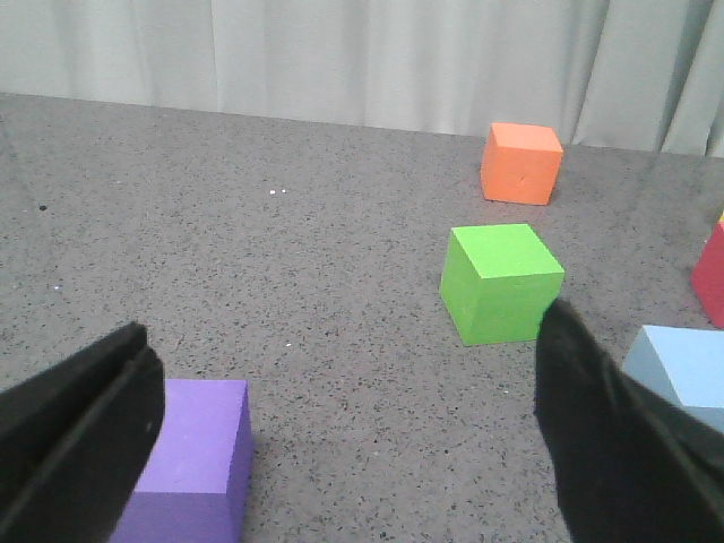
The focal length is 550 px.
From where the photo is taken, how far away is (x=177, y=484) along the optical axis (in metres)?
0.233

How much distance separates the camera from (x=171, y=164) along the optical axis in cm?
58.0

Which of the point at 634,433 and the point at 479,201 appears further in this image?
the point at 479,201

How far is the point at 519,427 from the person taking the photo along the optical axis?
1.116 ft

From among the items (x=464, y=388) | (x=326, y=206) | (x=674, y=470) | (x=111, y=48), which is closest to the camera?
(x=674, y=470)

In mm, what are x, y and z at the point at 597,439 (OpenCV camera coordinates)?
(35, 29, 83)

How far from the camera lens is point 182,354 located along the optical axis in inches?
14.54

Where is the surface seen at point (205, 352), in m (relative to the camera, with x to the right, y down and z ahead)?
(-0.105, 0.071, 0.371)

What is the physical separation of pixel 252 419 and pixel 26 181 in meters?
0.367

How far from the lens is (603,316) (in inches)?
16.84

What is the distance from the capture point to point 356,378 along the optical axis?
14.27 inches

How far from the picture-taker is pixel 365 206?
538 mm

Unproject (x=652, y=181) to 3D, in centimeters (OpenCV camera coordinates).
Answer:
(32.1, -7.2, 62.1)

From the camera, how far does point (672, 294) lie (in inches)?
17.93

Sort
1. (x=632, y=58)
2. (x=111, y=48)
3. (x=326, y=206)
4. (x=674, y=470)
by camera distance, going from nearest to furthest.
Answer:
1. (x=674, y=470)
2. (x=326, y=206)
3. (x=632, y=58)
4. (x=111, y=48)

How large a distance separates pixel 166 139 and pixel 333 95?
0.202 meters

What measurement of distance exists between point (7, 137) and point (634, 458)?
69.4 cm

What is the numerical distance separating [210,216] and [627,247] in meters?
0.380

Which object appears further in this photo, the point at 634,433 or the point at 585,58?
the point at 585,58

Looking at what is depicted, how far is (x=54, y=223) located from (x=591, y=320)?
0.448 meters

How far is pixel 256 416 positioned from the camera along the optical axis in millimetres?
333

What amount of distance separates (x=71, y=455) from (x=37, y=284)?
40.1 cm

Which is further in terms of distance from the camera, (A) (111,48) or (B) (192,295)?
(A) (111,48)
